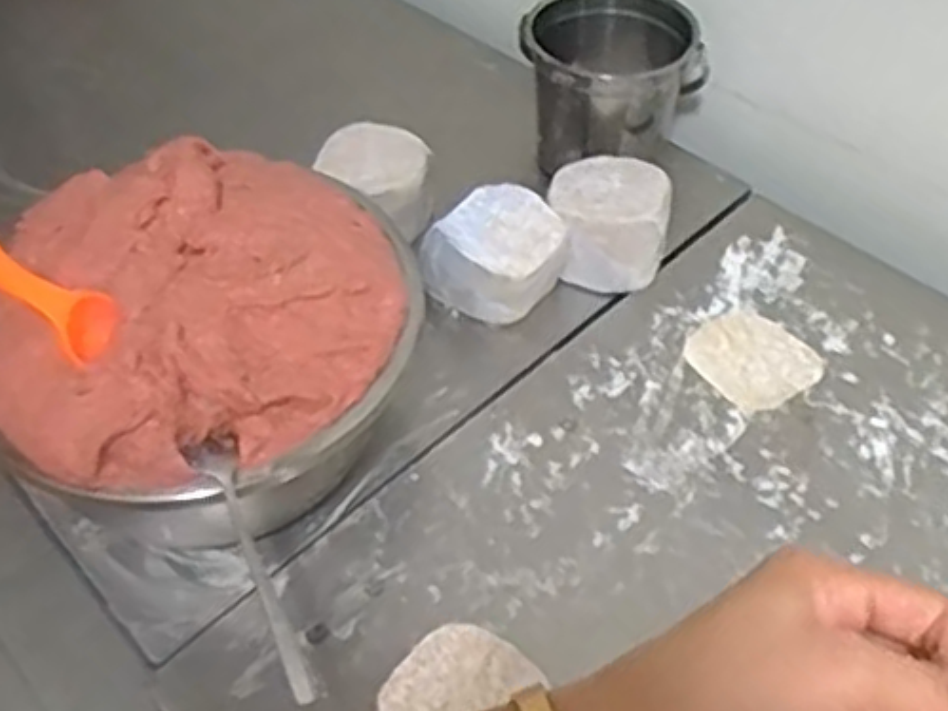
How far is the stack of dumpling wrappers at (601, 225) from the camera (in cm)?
83.8
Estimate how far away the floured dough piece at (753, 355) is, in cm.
76.7
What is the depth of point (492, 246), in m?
0.77
